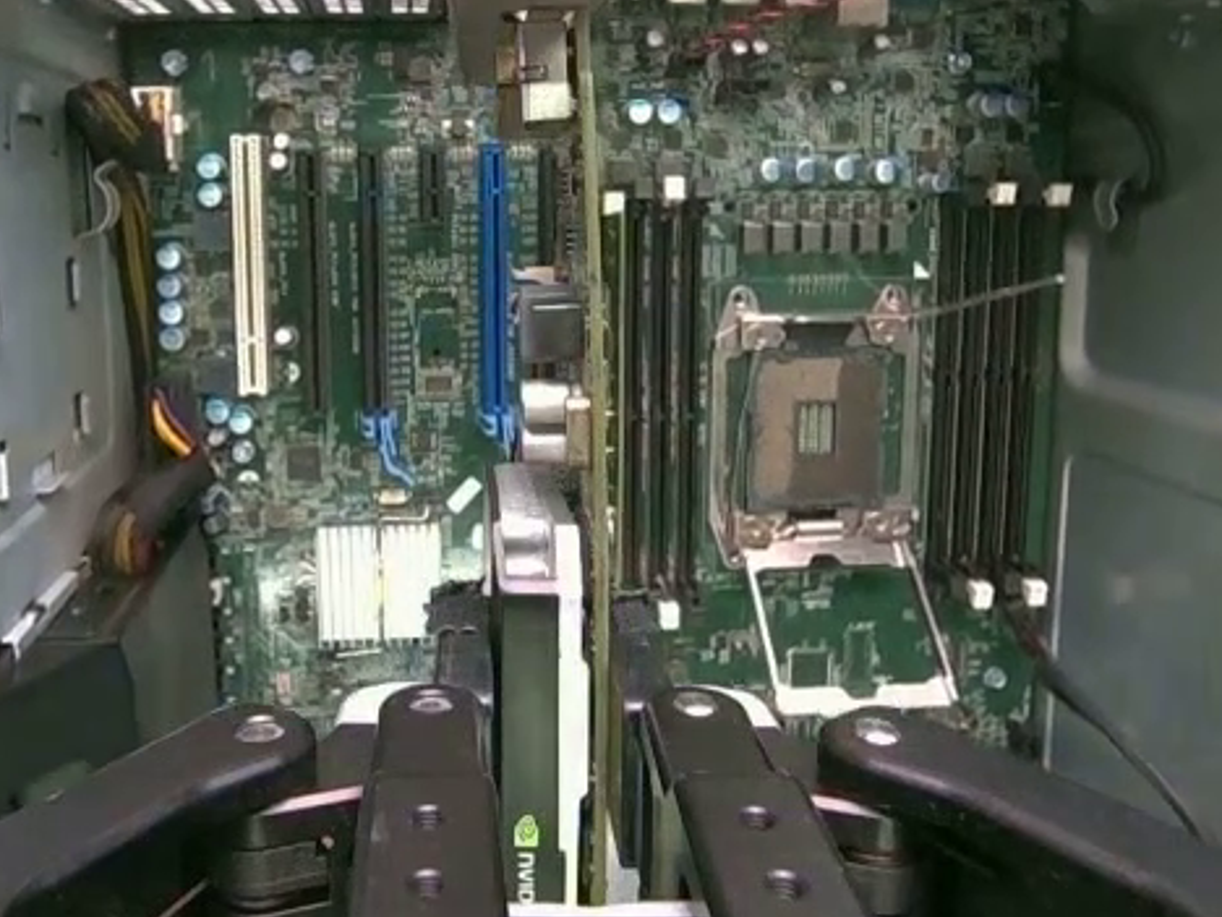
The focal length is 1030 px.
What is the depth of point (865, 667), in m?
0.38
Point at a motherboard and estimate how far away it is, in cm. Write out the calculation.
Location: (834, 160)
Opposite edges: (157, 323), (1050, 347)
Span in the image = √((1050 - 157)² + (347 - 323)²) = 893 px
True span ≈ 31.7 cm
Distance = focal length × true span / span in the image = 1030 × 31.7 / 893 = 36.6 cm
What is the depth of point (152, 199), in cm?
34.4
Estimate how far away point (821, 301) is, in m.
0.36
